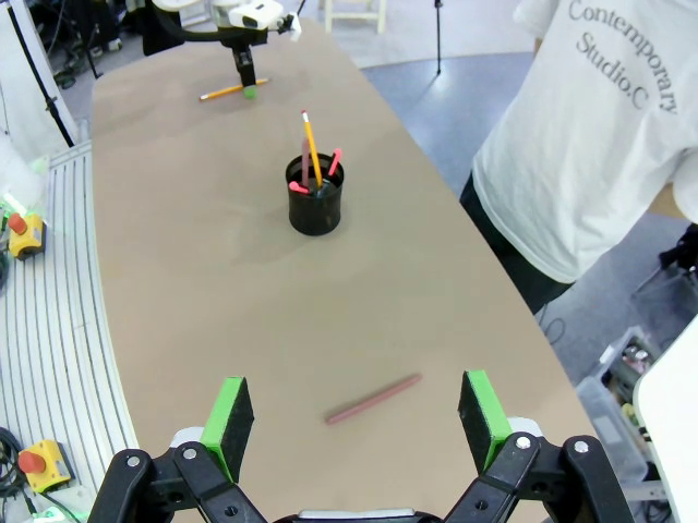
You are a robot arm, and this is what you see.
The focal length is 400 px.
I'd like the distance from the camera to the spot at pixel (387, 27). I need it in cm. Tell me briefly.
The estimated depth of the spot at pixel (387, 27) from the camera is 255.1 cm.
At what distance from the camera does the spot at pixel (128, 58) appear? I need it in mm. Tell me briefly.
From the lens, the spot at pixel (128, 58) is about 2182 mm away.
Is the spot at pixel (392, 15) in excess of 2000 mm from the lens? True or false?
true
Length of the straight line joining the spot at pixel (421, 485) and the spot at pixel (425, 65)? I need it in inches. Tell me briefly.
From the spot at pixel (421, 485) to the spot at pixel (425, 65) it is 101.0 in.
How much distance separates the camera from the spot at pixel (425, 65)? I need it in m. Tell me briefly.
The distance from the camera to the spot at pixel (425, 65) is 2.356 m.
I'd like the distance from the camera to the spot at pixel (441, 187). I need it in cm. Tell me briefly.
From the lens, the spot at pixel (441, 187) is about 67.0 cm away.
